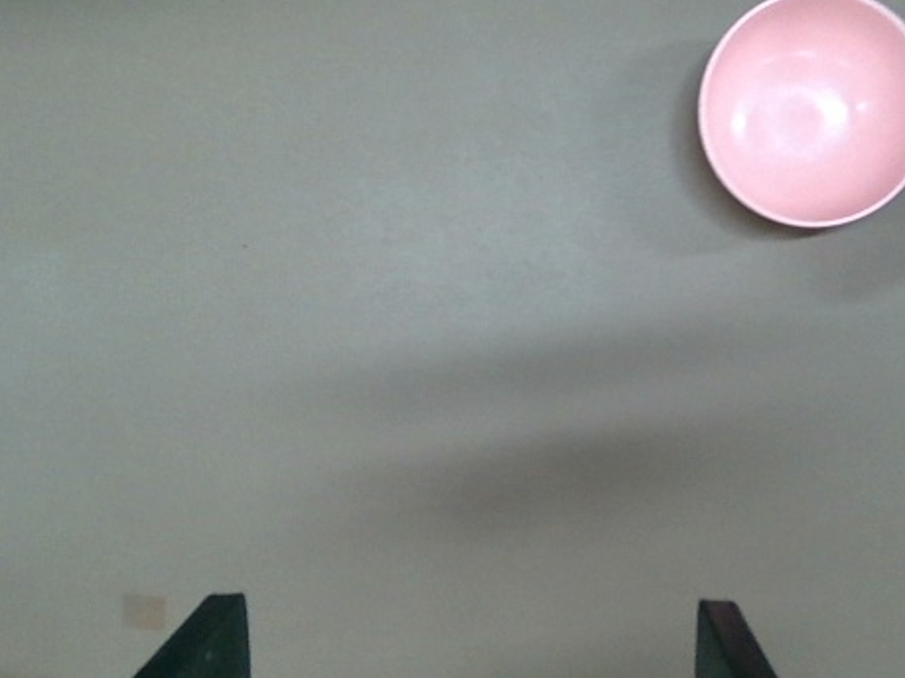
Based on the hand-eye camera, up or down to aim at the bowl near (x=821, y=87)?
up
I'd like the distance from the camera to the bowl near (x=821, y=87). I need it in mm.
roughly 469 millimeters
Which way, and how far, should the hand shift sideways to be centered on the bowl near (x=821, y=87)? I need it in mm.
194 millimeters right
